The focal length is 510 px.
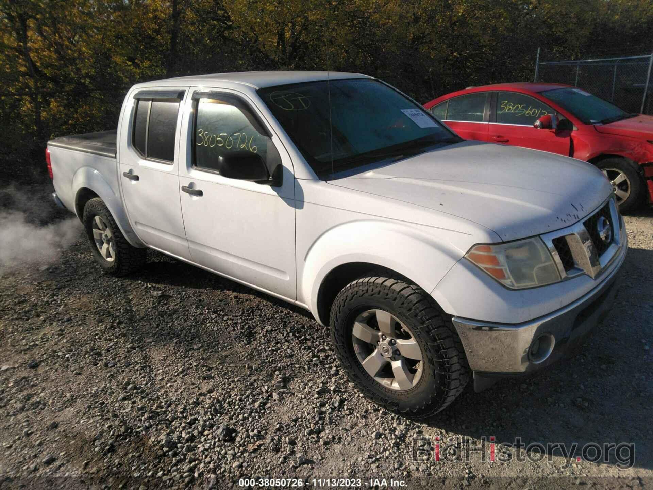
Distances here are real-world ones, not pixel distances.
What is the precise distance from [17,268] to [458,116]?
19.0ft

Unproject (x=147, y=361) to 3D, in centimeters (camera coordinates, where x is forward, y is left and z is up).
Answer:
(354, 124, -80)

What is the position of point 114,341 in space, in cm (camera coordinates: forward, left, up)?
(383, 158, -72)

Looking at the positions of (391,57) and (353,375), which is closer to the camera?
(353,375)

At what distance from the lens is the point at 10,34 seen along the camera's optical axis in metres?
8.68

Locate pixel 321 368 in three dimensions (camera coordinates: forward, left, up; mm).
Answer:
(3355, 30, -808)

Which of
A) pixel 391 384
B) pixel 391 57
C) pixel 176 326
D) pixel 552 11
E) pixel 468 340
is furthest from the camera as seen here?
pixel 552 11

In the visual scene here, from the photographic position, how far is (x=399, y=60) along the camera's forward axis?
13086 millimetres

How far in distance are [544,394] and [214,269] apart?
2.35 meters

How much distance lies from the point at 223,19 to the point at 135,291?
8797mm

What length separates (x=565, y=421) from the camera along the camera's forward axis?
107 inches

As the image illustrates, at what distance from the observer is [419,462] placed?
2.55m

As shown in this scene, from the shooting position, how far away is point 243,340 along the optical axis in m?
3.73

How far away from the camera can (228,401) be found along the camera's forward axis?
3061 mm

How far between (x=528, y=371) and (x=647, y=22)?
21.7 metres

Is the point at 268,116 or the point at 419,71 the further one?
the point at 419,71

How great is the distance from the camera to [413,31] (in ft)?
43.1

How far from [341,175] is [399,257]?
0.74 meters

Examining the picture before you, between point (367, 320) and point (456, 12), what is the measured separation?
12997 millimetres

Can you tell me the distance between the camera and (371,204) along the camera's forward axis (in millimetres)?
2660

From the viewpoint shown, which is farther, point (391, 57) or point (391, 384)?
point (391, 57)

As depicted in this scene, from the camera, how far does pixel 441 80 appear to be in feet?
45.5

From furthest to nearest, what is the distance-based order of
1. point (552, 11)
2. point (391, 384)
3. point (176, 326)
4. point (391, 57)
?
point (552, 11), point (391, 57), point (176, 326), point (391, 384)
